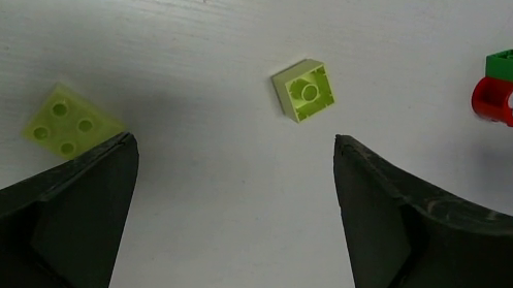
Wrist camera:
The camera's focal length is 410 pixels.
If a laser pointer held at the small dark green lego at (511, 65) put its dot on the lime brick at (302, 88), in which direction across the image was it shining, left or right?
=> Left.
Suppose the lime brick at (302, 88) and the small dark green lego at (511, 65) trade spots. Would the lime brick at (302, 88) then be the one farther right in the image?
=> Yes.
